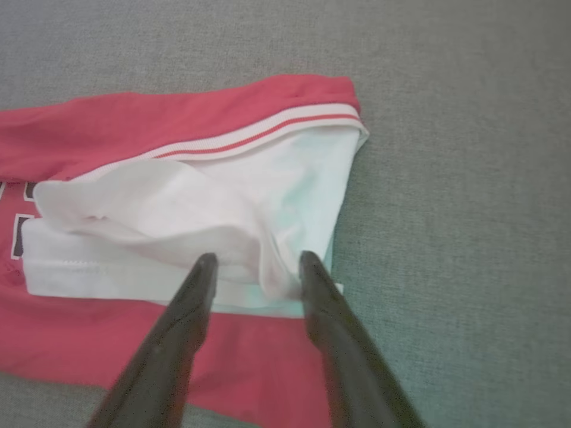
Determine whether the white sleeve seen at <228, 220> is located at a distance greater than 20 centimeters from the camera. no
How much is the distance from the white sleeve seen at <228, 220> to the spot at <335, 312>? 6.3 centimeters
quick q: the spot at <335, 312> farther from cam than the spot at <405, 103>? no
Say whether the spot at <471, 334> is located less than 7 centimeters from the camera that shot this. no
